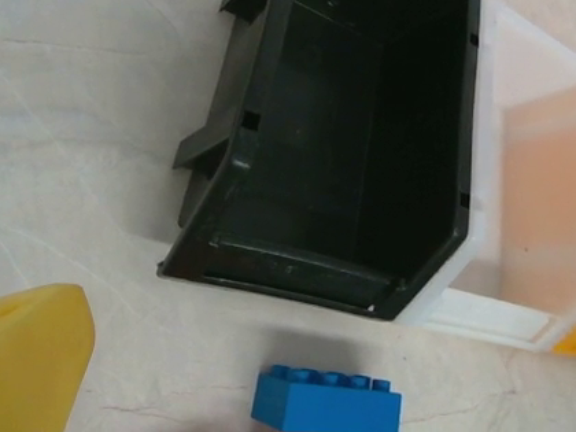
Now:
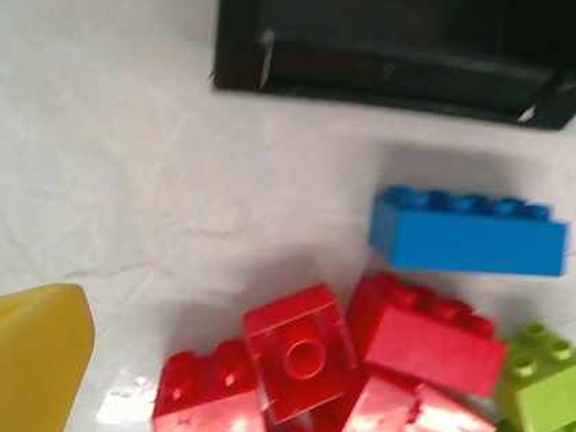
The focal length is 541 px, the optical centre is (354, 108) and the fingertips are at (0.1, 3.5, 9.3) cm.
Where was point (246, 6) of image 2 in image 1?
[212, 219]
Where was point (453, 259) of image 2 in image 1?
[323, 425]
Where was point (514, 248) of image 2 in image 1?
[367, 414]
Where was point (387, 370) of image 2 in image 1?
out of view
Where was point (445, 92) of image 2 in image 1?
[320, 289]
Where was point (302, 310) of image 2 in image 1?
out of view
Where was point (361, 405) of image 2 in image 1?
out of view
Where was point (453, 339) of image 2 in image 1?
out of view
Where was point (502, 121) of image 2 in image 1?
[354, 312]
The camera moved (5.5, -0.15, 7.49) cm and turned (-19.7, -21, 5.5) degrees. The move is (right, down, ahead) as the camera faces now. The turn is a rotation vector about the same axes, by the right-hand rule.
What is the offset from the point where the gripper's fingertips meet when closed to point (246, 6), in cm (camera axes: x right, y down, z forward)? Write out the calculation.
Match in image 1: (212, 219)
Lens distortion: small
Corrected for the turn = (212, 219) rotated by (19.7, 21, -5.5) degrees = (418, 32)
Disparity in x = 418 − 246 = 172 px
Pixels from centre = 418 − 354 = 64 px
Depth = (focal length × move right − pixels from centre × move ahead) / disparity = (541 × 5.5 − 64 × 7.49) / 172 = (2975.5 − 479.36) / 172 = 2496.14 / 172 = 14.5 cm
Right of the camera = (x − centre x) × depth / focal length = (246 − 354) × 14.5 / 541 = -2.9 cm
Down from the camera = (y − centre y) × depth / focal length = (6 − 108) × 14.5 / 541 = -2.7 cm
Offset = (right, down, depth) − fingertips = (-2.9, -2.7, 14.5) − (0.1, 3.5, 9.3) = (-3.0, -6.2, 5.2) cm
If I closed now, would that point be between the fingertips? no
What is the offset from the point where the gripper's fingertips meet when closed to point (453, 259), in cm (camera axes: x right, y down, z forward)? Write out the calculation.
Match in image 1: (323, 425)
Lens distortion: small
Corrected for the turn = (323, 425) rotated by (19.7, 21, -5.5) degrees = (540, 211)
Disparity in x = 540 − 453 = 87 px
Pixels from centre = 540 − 354 = 186 px
Depth = (focal length × move right − pixels from centre × move ahead) / disparity = (541 × 5.5 − 186 × 7.49) / 87 = (2975.5 − 1393.14) / 87 = 1582.36 / 87 = 18.2 cm
Right of the camera = (x − centre x) × depth / focal length = (453 − 354) × 18.2 / 541 = 3.3 cm
Down from the camera = (y − centre y) × depth / focal length = (259 − 108) × 18.2 / 541 = 5.1 cm
Offset = (right, down, depth) − fingertips = (3.3, 5.1, 18.2) − (0.1, 3.5, 9.3) = (3.2, 1.6, 8.9) cm
If I closed now, would that point be between the fingertips? no
